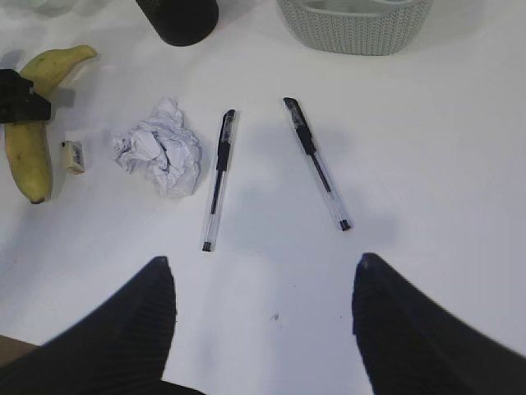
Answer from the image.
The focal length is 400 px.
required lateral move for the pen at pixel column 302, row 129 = right
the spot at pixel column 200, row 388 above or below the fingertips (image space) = below
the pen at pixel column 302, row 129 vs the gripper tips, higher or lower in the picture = higher
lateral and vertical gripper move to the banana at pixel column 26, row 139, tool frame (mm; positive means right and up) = -247, -67
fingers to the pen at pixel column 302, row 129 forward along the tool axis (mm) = 288
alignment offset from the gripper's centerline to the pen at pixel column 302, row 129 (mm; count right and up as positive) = 47, -46
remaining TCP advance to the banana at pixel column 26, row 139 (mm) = 326
